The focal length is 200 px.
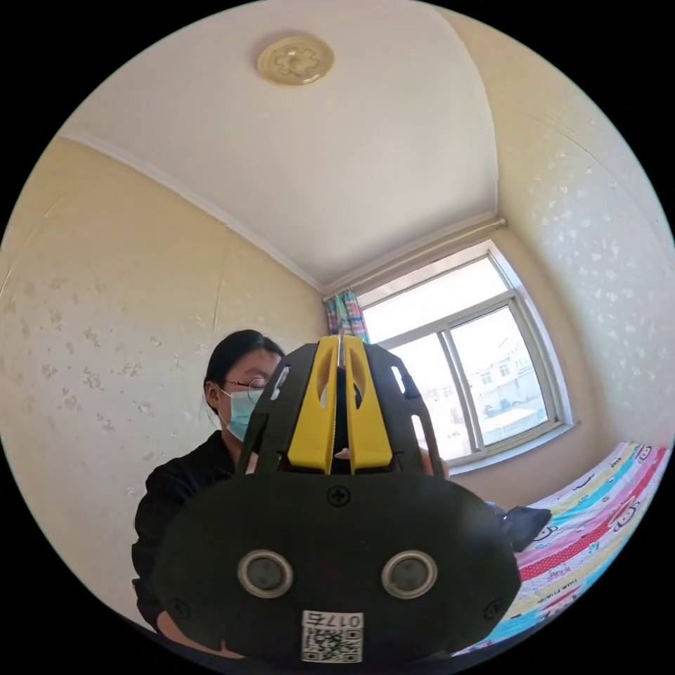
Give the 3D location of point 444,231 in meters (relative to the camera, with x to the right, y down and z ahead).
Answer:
(1.155, -1.214, 1.738)

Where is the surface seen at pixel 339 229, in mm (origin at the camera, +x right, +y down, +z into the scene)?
(12, -1089, 1688)

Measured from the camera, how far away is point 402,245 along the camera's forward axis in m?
1.95

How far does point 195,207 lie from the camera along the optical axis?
105.2cm

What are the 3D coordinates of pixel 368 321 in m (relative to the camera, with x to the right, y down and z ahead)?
(0.360, -0.263, 2.272)

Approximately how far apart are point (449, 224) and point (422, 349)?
1.41m

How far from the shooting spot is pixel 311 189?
4.192 feet

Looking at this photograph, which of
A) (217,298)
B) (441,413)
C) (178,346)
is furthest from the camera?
(441,413)

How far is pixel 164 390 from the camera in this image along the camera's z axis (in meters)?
0.70

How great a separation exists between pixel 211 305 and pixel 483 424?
2.35 metres

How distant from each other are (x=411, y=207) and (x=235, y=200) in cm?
156.4

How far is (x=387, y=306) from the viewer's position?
2197 millimetres

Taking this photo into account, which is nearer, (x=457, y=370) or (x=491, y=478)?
(x=491, y=478)

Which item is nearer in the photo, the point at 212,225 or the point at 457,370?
the point at 212,225

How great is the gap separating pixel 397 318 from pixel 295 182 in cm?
164.9

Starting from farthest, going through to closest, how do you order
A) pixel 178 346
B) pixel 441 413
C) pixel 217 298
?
pixel 441 413
pixel 217 298
pixel 178 346

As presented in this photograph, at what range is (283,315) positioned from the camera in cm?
163.2

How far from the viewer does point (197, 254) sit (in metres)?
1.04

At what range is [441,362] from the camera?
1735mm

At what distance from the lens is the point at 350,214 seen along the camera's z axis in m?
1.55

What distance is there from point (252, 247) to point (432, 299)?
6.103ft

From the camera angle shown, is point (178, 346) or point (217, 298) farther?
point (217, 298)

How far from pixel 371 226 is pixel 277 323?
4.218 feet
